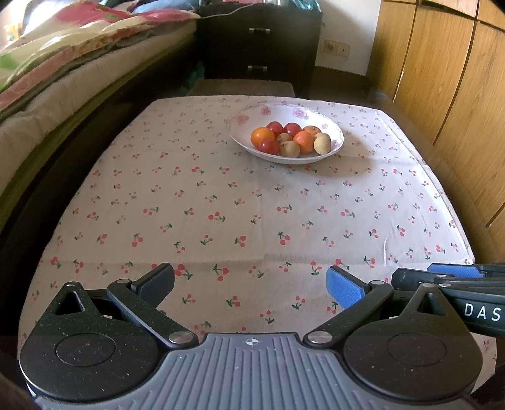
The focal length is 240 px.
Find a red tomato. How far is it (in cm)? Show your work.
Pixel: (269, 145)
Opposite edges: (260, 143), (279, 148)
Apparent span = √((279 - 260)² + (148 - 143)²) = 20 px
Real span ≈ 2.7 cm
Distance from the camera = focal length × real span / apparent span = 240 × 2.7 / 20 = 32.4 cm
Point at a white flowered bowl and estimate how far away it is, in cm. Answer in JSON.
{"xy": [242, 123], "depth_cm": 38.4}
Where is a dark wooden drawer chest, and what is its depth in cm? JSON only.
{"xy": [262, 42], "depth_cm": 89.4}
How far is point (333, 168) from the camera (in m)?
0.338
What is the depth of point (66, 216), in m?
0.249
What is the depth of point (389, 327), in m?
0.058
